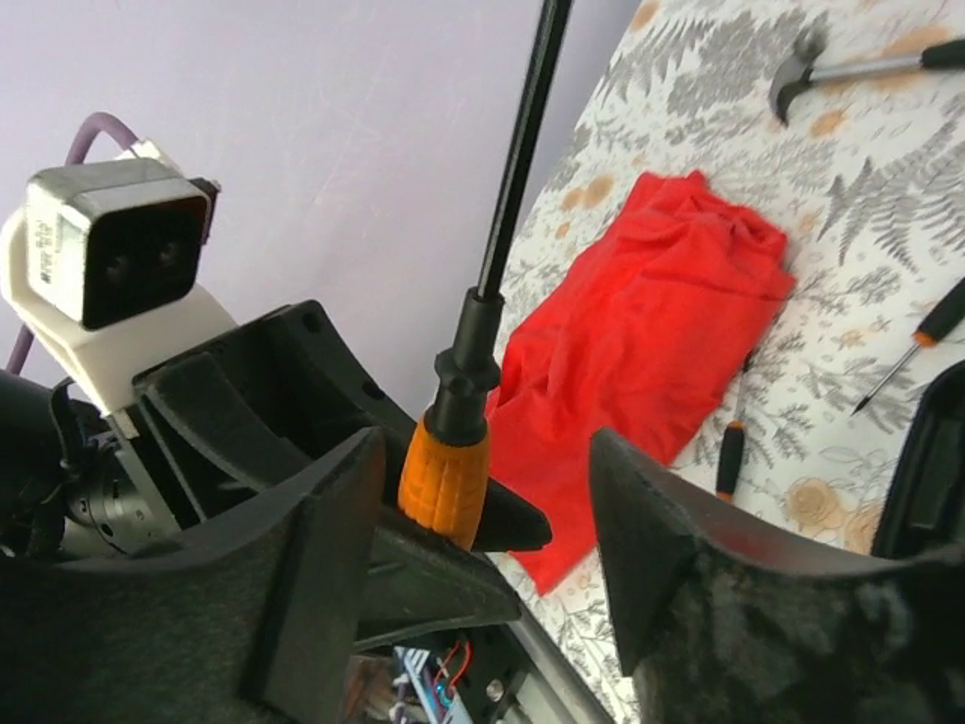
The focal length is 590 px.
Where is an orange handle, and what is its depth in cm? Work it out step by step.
Location: (444, 481)
Endpoints: (403, 475), (484, 492)
Size in pixels = sqrt((484 - 403)^2 + (492 - 475)^2) = 83 px
Physical size: about 2.4 cm
Distance = focal length * physical size / size in pixels = 590 * 2.4 / 83 = 17.1 cm
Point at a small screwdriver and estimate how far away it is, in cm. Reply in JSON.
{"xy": [932, 325], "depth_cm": 30.0}
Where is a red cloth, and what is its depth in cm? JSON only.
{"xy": [635, 350], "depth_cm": 43.5}
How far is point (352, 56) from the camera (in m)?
0.626
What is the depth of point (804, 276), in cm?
38.0
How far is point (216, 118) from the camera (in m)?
0.591
